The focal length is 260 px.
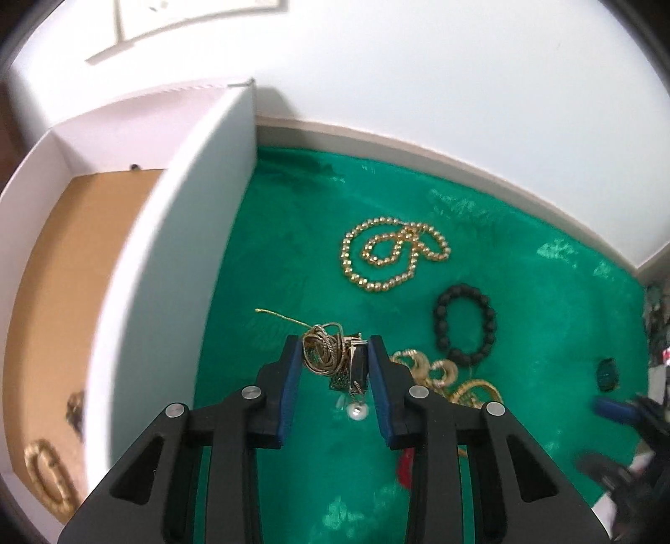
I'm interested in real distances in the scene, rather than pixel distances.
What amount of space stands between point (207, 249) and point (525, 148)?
32.7 cm

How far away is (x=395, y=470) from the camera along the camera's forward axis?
15.1 cm

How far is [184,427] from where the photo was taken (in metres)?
0.061

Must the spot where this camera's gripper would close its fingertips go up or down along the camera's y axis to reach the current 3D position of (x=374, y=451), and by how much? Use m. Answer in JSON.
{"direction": "down", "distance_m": 0.093}

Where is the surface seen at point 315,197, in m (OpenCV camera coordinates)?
(-0.015, -0.076, 0.239)

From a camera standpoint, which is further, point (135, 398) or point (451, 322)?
point (451, 322)

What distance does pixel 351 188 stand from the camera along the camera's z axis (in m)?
0.246

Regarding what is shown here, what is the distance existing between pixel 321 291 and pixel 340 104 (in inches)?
6.87

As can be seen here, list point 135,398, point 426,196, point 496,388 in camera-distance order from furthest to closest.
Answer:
point 426,196
point 496,388
point 135,398

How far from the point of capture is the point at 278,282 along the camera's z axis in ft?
0.654

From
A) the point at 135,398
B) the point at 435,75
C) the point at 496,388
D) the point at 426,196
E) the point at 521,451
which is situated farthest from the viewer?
the point at 426,196

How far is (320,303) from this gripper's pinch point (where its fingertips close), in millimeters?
69

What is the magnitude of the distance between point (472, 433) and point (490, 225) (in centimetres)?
26.0

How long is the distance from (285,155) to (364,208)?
99 millimetres

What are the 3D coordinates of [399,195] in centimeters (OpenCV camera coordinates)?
(6.9, -8.2, 24.7)

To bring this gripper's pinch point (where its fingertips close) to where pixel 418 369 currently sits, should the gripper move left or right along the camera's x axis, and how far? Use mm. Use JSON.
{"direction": "right", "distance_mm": 68}

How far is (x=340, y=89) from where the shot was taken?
0.622 ft

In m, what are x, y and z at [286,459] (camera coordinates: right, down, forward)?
(-0.032, 0.127, 0.146)

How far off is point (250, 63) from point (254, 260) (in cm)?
18.2

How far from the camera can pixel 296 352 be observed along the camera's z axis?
10.4cm

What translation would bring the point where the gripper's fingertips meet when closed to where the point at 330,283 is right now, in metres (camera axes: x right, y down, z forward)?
(-0.001, -0.029, 0.075)

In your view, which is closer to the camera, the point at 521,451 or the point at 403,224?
the point at 521,451

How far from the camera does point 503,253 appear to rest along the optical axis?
24.9 cm

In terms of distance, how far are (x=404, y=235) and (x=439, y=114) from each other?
0.128 m

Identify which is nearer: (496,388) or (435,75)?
(435,75)

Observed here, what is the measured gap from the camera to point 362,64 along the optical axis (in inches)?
6.45

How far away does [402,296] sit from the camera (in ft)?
0.691
